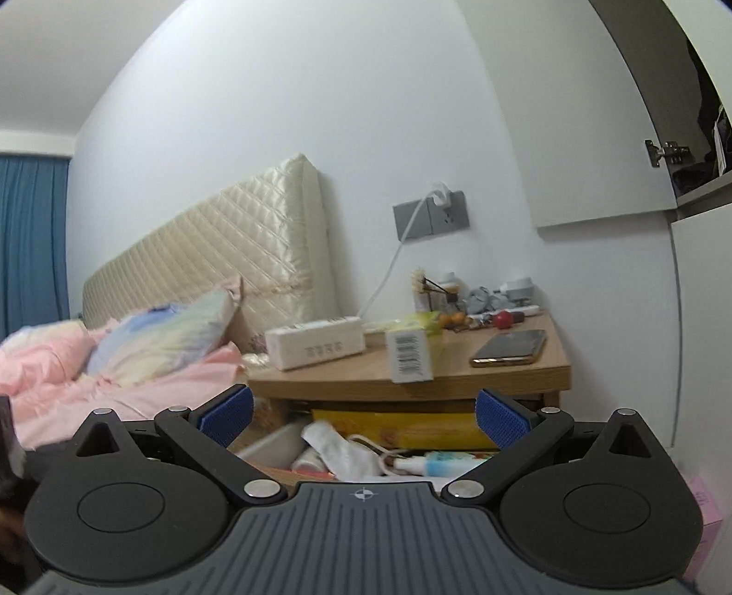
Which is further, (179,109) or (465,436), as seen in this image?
(179,109)

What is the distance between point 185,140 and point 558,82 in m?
1.292

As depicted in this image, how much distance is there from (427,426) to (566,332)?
445 mm

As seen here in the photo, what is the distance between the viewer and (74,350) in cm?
78.7

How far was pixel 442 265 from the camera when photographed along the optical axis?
765 mm

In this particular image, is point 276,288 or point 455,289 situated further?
point 276,288

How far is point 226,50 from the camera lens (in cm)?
103.3

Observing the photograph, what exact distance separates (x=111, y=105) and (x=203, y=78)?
1.240m

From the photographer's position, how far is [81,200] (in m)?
1.827

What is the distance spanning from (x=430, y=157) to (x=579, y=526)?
0.807 m

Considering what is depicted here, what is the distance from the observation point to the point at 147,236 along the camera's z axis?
1.119m

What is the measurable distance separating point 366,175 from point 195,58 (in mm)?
1118

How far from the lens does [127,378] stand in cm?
57.0

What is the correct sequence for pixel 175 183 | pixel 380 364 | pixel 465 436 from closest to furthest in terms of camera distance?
pixel 465 436 → pixel 380 364 → pixel 175 183

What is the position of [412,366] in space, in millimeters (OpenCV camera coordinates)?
(43, 65, 318)

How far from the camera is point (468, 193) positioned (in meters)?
0.722

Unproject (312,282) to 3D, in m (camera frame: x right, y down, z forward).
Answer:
(-0.124, -0.035, 0.795)

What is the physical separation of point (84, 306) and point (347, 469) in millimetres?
2047

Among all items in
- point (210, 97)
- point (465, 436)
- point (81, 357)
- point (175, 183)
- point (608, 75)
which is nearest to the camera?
point (465, 436)

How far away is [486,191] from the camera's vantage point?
0.703m

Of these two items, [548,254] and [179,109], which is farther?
[179,109]

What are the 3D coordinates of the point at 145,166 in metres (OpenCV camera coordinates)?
(-1.033, -0.624, 1.305)

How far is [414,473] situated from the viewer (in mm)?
353
